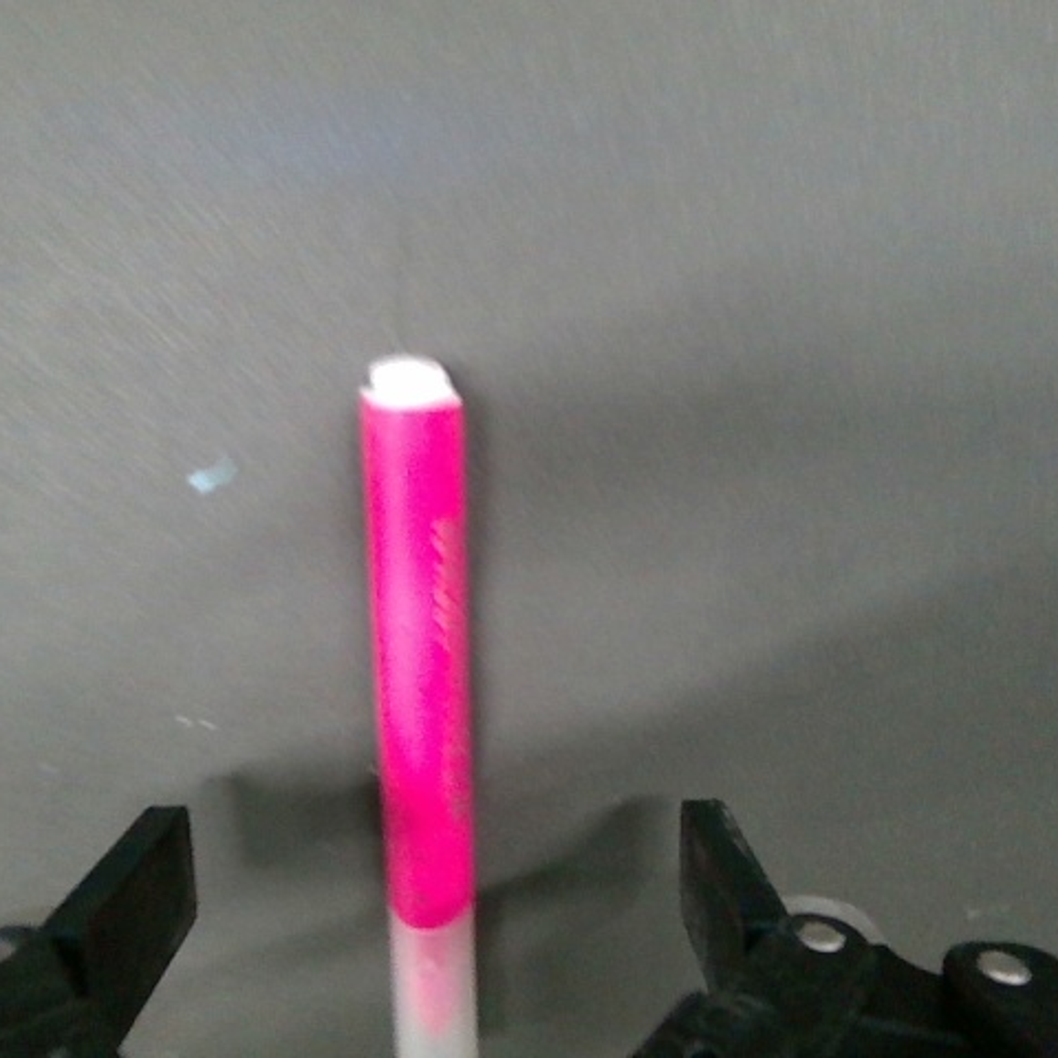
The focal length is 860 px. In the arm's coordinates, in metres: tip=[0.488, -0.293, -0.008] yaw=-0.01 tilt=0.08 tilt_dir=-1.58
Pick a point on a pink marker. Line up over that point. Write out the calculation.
Pink marker: at (411, 406)
Spot straight below the gripper: (440, 861)
Error right in the image ≈ -0.002 m
Error up in the image ≈ 0.087 m
Image right, in the arm's axes = (cos(yaw), sin(yaw)) = (cos(-0.01), sin(-0.01)) = (1.000, -0.010)
Image up, in the arm's axes = (-sin(yaw), cos(yaw)) = (0.010, 1.000)
Move = error right * image right + error up * image up = -0.002 * (1.000, -0.010) + 0.087 * (0.010, 1.000) = (-0.001, 0.087) m
Target = tip + move = (0.488, -0.293) + (-0.001, 0.087) = (0.487, -0.206) m
Length of the move = sqrt((-0.001)^2 + 0.087^2) = 0.087 m
Lined up before moving (within 0.02 m)? 0.087 >= 0.02, so no
